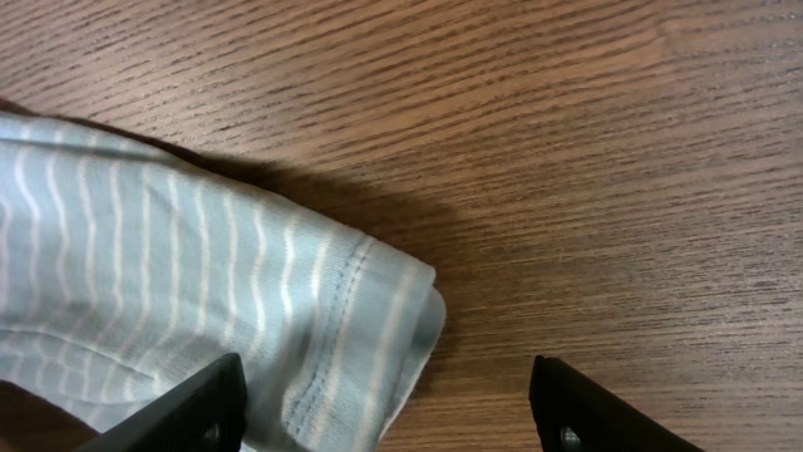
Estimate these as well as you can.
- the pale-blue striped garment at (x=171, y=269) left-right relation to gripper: left
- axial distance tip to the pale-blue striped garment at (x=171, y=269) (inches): 1.4
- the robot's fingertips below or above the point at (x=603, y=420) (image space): above
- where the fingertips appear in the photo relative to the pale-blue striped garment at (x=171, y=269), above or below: below
